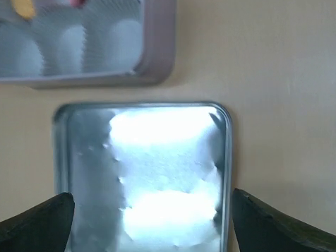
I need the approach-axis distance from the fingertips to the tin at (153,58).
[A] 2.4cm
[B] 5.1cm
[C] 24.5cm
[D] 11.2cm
[D] 11.2cm
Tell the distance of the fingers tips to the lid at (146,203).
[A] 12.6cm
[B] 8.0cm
[A] 12.6cm
